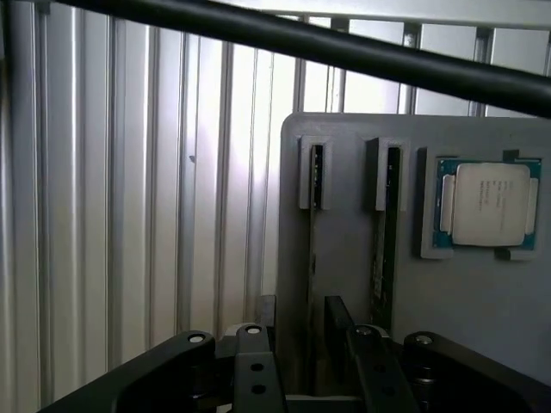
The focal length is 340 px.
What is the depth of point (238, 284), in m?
0.20
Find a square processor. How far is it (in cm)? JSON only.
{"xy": [486, 200], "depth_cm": 16.9}
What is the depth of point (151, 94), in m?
0.19
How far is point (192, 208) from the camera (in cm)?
19.3
